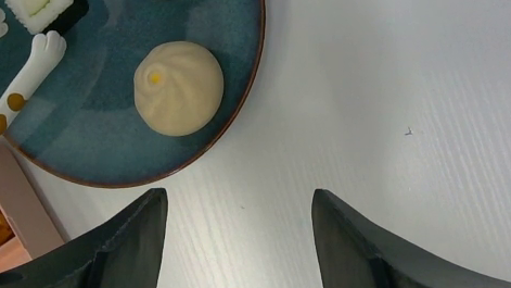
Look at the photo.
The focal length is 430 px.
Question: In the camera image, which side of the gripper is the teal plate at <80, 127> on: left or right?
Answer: left

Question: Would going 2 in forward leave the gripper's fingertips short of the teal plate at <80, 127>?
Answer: yes

